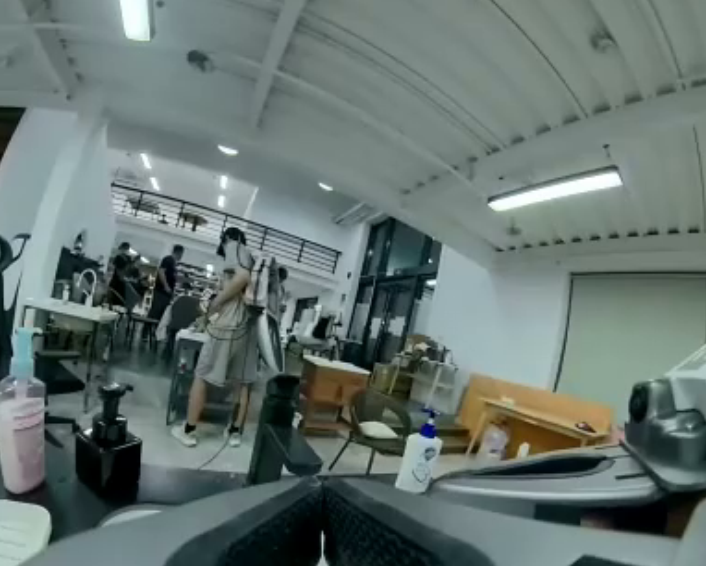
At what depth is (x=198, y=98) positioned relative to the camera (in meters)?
2.249

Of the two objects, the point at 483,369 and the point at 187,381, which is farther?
the point at 483,369

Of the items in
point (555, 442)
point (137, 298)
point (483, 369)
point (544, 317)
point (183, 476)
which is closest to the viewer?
point (183, 476)

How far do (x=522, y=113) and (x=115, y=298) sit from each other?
454.3 cm

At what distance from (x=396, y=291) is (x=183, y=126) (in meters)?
4.481

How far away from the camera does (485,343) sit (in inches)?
158.45

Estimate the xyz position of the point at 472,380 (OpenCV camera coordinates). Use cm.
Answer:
(180.2, 137.9, 387.4)

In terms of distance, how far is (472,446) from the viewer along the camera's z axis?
9.355ft

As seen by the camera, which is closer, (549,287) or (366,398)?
(366,398)

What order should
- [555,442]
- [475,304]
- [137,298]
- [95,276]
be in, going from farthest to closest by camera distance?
[475,304], [137,298], [555,442], [95,276]

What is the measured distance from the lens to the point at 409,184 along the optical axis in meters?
3.232

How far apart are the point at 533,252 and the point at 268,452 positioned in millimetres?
4472

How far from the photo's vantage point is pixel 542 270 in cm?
362.9

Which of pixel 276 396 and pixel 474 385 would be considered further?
pixel 474 385

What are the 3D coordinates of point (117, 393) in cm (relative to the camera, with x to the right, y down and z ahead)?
(-29.1, 12.5, 25.7)

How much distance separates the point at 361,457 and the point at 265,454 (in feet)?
7.630

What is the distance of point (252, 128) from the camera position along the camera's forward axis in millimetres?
2501

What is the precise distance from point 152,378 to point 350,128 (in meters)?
2.930

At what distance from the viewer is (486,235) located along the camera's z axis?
156.31 inches

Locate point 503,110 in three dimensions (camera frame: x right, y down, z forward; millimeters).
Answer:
(1129, -1325, 1920)

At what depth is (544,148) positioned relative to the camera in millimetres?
2042

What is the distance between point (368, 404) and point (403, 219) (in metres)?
2.382

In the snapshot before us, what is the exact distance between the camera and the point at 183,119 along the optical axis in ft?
7.457
